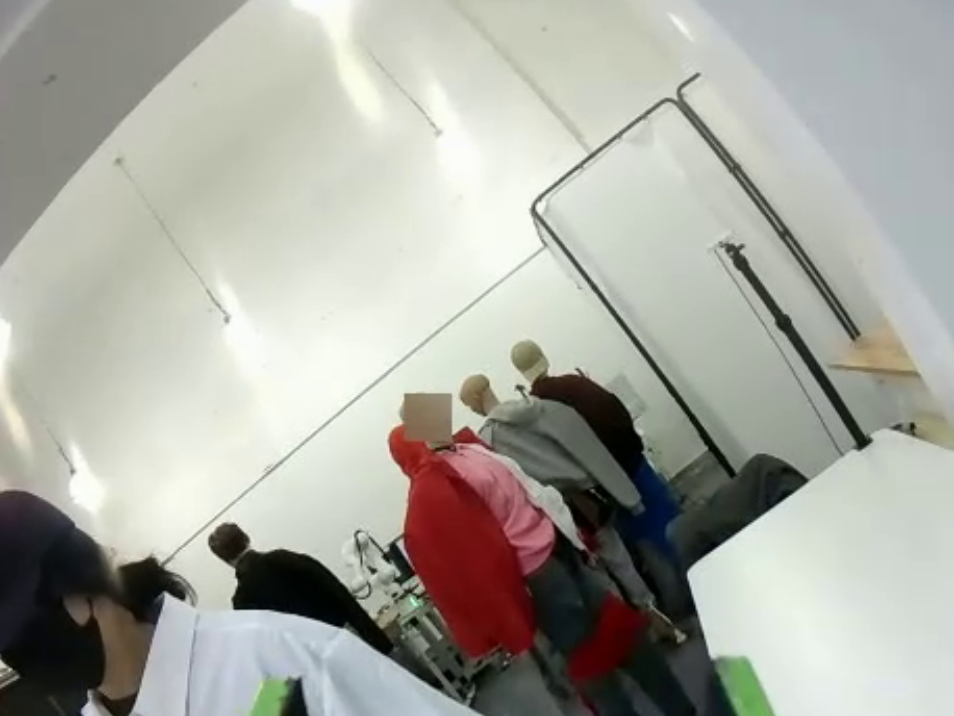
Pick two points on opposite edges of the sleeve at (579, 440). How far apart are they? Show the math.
Physical span ≈ 63.4 cm
Edges: (544, 405), (641, 502)
Span in the image = sqrt((641 - 544)^2 + (502 - 405)^2) = 137 px
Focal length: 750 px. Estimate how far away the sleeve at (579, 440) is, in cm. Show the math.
Distance = focal length * physical span / span in the image = 750 * 63.4 / 137 = 347.1 cm
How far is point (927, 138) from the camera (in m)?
1.075
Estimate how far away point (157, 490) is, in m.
5.655
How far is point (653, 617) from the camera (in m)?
3.320
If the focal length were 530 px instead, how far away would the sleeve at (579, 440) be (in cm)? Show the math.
Distance = focal length * physical span / span in the image = 530 * 63.4 / 137 = 245.3 cm
